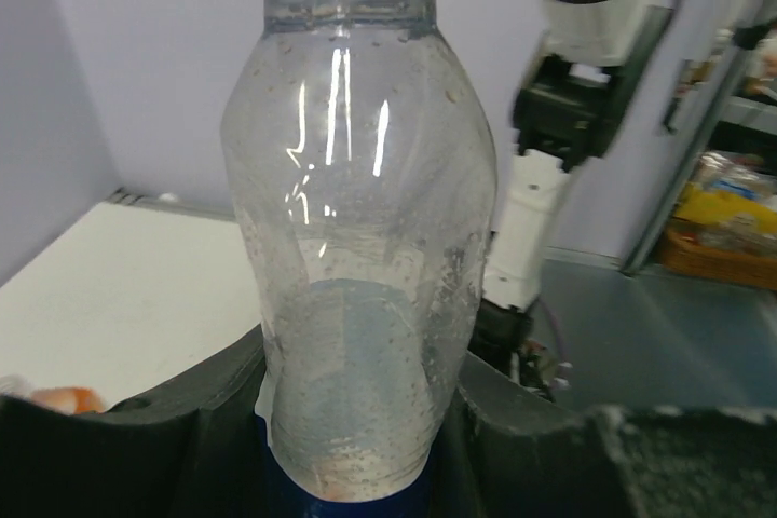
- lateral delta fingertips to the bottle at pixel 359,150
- 0.004 m right
